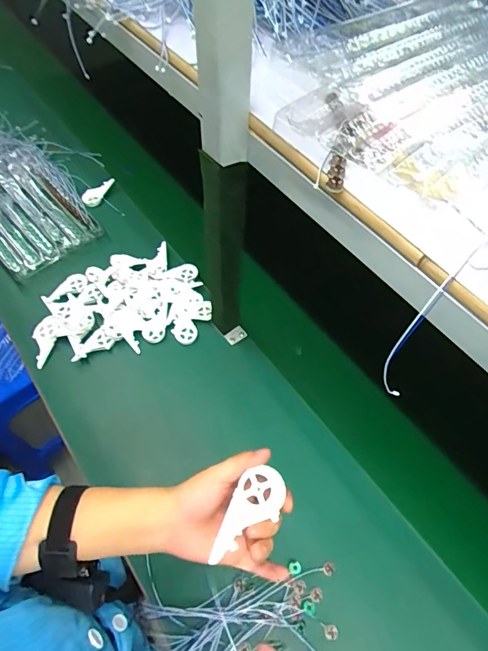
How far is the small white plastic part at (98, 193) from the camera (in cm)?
99.9
